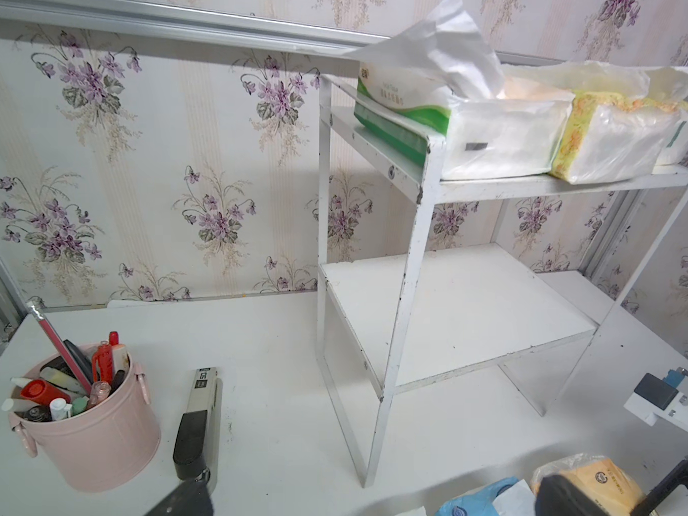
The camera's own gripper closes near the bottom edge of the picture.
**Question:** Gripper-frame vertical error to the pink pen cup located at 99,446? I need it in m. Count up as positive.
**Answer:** -0.176

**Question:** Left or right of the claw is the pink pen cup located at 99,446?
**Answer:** left

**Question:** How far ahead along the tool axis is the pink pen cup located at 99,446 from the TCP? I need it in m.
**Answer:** 0.169

